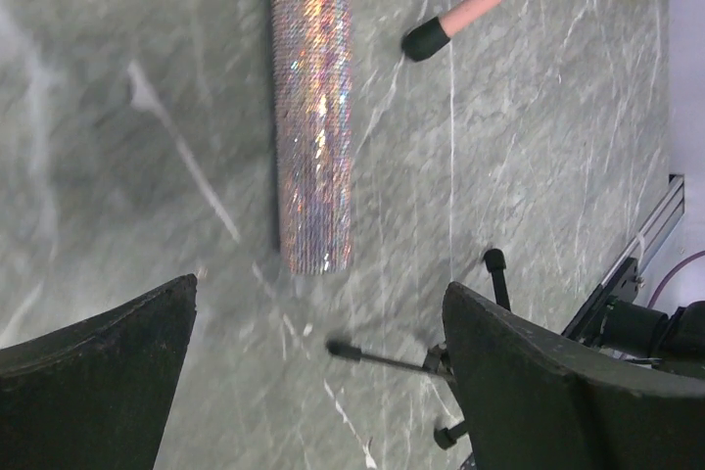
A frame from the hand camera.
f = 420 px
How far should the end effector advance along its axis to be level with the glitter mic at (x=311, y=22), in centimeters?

11.7

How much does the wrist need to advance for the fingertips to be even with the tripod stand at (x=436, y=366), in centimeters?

4.2

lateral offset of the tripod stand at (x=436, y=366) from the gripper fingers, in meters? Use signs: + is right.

+0.079

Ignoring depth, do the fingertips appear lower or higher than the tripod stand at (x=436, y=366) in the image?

higher

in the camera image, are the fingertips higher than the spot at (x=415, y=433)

yes

